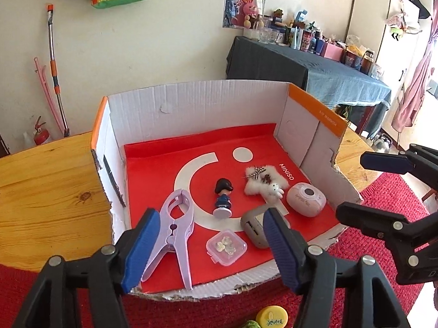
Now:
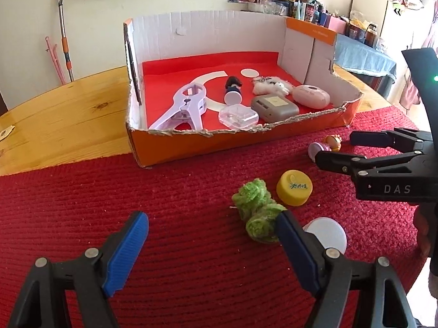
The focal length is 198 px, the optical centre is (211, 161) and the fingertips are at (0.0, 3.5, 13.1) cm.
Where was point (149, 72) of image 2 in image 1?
[132, 156]
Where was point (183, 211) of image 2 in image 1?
out of view
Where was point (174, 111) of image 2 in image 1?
[160, 246]
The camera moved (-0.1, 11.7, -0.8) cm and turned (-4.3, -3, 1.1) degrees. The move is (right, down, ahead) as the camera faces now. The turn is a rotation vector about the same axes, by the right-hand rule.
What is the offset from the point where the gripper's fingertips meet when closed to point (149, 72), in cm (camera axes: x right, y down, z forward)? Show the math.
In image 1: (132, 156)
Lens distortion: too large to triangulate
Depth ≈ 29.1 cm
Right of the camera ≈ -10.1 cm
Down from the camera ≈ -14.5 cm
Offset = (right, down, depth) - fingertips = (-10.1, -14.5, 29.1) - (0.0, 3.5, 13.1) = (-10.1, -18.0, 16.0) cm
If I closed now, would that point be between the fingertips? no
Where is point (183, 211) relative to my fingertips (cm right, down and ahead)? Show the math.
In image 1: out of view, so can't triangulate
Depth ≈ 14.4 cm
Right of the camera ≈ -2.1 cm
Down from the camera ≈ 3.8 cm
Offset = (right, down, depth) - fingertips = (-2.1, 3.8, 14.4) - (0.0, 3.5, 13.1) = (-2.1, 0.3, 1.3) cm
If I closed now, would that point be between the fingertips? maybe
